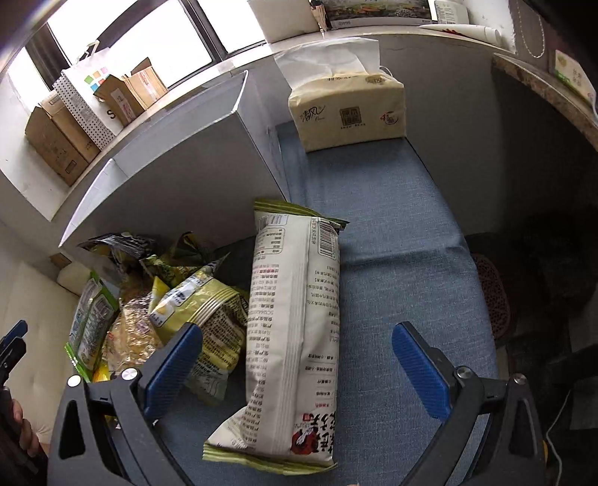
1. please estimate depth for the tissue pack at (347, 108)
Measure in inches. Tell me briefly.
Looks like 8.4 inches.
2. Could you check which is nearer to the camera, the point at (308, 349) or the point at (364, 275)? Tell me briefly.
The point at (308, 349), by the look of it.
3. For this image, determine the depth of the point at (100, 289). Measure in inches. Tell me briefly.
It's roughly 7.9 inches from the lens.
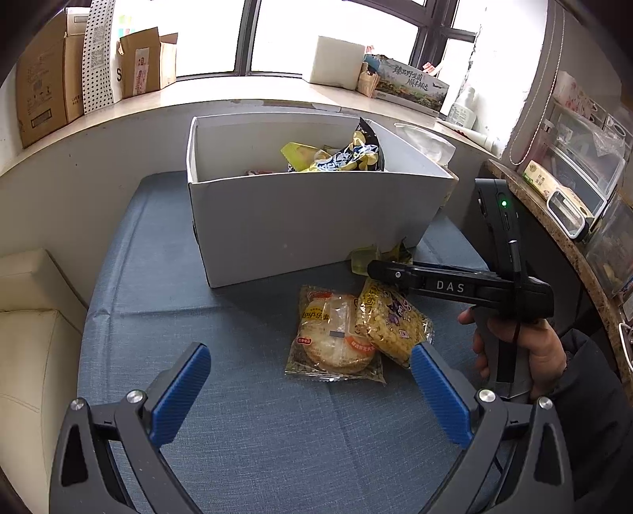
4. please estimate depth for the white box at (309, 222)
Measure in inches. Tell me briefly.
Looks like 8.5 inches.
5. Could you check which is nearer to the camera, the round cake pack at (334, 340) or the desk at (245, 435)? Tell me briefly.
The desk, by the look of it.
6. For this image, determine the depth of the point at (471, 387). Measure in inches. Tell me briefly.
It's roughly 2.7 inches from the lens.
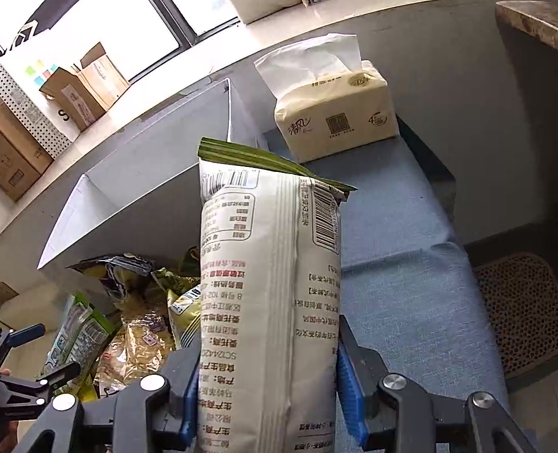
7. please estimate depth for the tall white snack bag at (272, 300)
Measure in inches. Tell me briefly.
Looks like 3.7 inches.
8. Could you check which is nearer to the camera, the point at (405, 66) or the blue cloth at (401, 260)? Tell me briefly.
The blue cloth at (401, 260), by the look of it.
9. For this image, determine the depth of the tissue pack at (336, 110). Measure in inches. Tell me briefly.
It's roughly 12.7 inches from the lens.
